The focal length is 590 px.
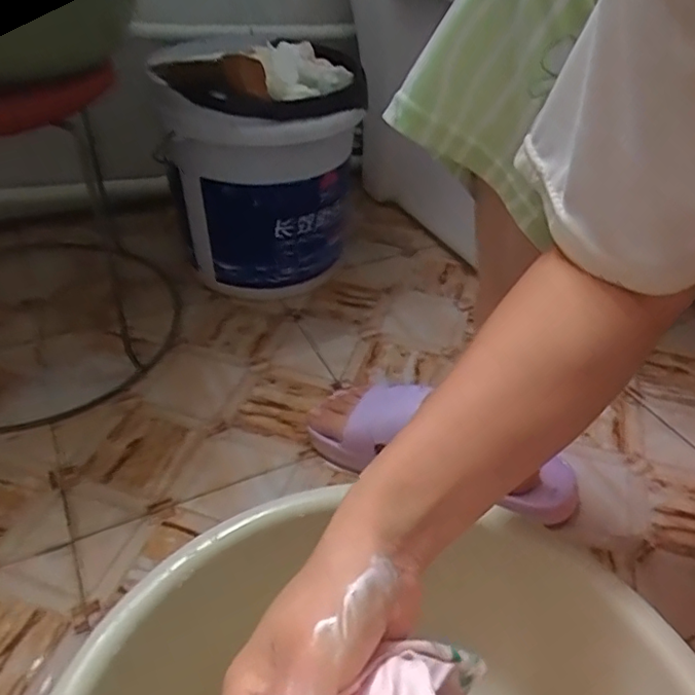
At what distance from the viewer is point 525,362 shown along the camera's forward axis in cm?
31.6

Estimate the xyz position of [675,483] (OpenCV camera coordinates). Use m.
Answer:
(0.327, 0.136, 0.592)

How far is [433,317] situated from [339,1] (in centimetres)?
54.1

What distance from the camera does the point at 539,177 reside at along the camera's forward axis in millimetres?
342

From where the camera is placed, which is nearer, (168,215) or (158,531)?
(158,531)

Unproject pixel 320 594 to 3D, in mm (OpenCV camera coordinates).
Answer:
(-12, 105, 252)

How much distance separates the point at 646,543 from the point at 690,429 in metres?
0.17

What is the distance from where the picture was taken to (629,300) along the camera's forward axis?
0.33 meters

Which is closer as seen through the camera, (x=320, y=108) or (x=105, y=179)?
(x=320, y=108)

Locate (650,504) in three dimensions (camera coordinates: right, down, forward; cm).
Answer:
(29.1, 15.0, 57.0)

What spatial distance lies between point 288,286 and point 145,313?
186 mm

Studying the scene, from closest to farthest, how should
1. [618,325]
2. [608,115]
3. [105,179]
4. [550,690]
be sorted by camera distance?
1. [608,115]
2. [618,325]
3. [550,690]
4. [105,179]

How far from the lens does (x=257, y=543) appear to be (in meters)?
0.38

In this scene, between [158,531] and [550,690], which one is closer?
[550,690]

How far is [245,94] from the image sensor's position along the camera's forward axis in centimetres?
61.7

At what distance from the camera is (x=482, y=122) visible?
0.38 metres

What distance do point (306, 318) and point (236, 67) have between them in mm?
311

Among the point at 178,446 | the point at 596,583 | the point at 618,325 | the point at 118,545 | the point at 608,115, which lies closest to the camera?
the point at 608,115

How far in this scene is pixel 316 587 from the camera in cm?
25.5

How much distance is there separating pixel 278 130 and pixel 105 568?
17.83 inches

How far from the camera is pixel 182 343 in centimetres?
73.8

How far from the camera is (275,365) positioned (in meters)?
0.71
